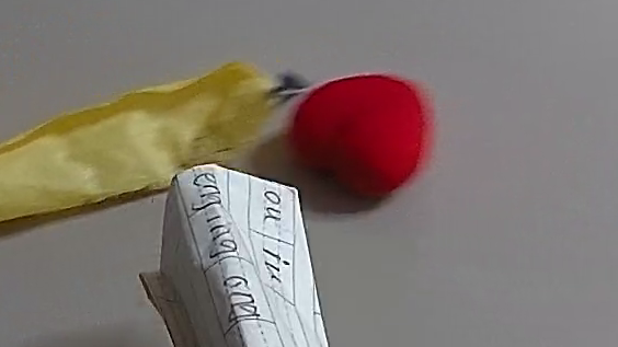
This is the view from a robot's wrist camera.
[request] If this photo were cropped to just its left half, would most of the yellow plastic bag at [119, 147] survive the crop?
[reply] yes
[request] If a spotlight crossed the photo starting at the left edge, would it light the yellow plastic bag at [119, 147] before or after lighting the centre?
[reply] before
